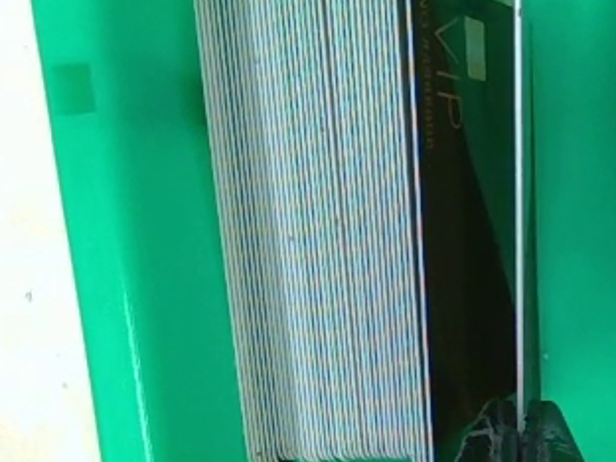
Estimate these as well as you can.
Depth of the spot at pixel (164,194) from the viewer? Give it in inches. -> 5.4 inches
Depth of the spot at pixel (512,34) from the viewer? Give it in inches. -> 6.8 inches
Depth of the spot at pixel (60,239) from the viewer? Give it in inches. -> 8.7 inches
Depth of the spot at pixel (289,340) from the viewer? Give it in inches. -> 5.7 inches
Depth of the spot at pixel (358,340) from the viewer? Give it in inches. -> 5.5 inches
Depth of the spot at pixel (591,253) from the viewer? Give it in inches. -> 7.0 inches
